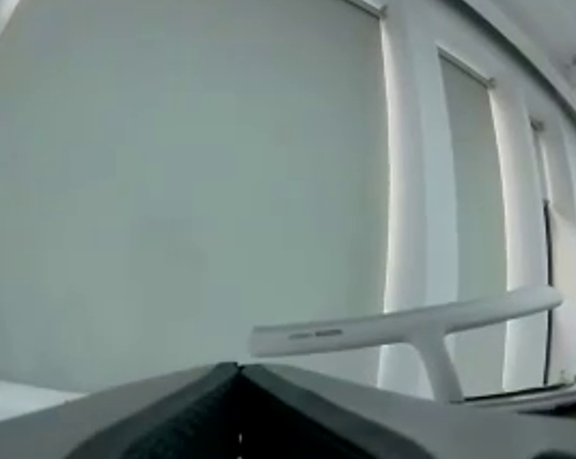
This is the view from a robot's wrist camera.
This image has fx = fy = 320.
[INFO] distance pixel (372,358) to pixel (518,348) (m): 1.17
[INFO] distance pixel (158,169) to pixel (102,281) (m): 0.37
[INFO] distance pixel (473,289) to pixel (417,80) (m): 1.08
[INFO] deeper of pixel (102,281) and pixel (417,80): pixel (417,80)
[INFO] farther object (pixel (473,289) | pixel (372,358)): pixel (473,289)
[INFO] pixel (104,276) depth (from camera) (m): 0.80
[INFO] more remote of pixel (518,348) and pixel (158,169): pixel (518,348)
